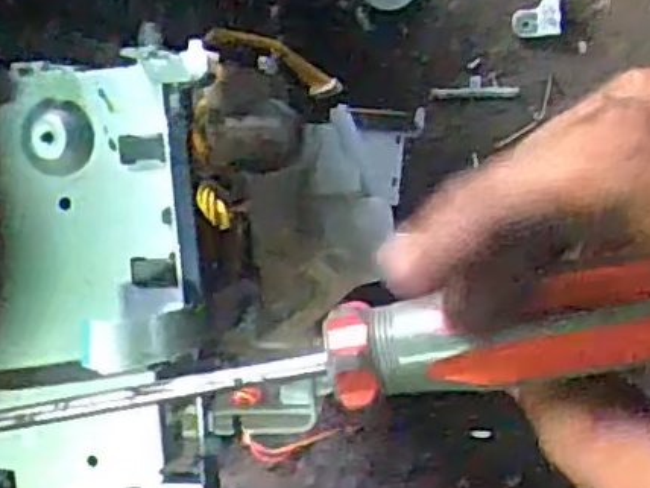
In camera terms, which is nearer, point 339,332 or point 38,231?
point 339,332

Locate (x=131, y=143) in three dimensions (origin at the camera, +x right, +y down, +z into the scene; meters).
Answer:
(-0.044, -0.023, 0.208)

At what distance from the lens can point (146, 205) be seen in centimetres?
20.9

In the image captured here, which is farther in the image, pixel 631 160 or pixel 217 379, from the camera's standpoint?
pixel 217 379

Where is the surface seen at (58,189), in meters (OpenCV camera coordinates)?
(-0.061, -0.013, 0.213)

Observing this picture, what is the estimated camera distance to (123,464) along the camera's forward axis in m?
0.218

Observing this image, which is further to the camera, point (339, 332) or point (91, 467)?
point (91, 467)

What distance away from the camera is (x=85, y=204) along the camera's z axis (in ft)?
0.695

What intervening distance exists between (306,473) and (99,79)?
1.432ft

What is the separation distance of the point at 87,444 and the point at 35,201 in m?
0.058

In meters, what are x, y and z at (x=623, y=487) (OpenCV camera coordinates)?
(0.056, 0.046, 0.172)

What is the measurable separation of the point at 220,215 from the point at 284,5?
15.95 inches

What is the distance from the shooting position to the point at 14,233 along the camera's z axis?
0.218 meters

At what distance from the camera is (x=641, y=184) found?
0.137m

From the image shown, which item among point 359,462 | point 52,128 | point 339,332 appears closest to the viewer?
point 339,332

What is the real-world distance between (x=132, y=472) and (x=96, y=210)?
62 mm

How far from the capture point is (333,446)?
0.593 m

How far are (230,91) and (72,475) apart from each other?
0.473ft

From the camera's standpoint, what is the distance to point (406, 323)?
18.3 centimetres

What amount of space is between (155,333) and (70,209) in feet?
0.132

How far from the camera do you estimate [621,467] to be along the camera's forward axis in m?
0.174

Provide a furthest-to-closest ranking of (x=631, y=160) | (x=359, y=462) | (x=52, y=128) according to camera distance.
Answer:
(x=359, y=462) > (x=52, y=128) > (x=631, y=160)

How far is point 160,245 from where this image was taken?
8.25 inches
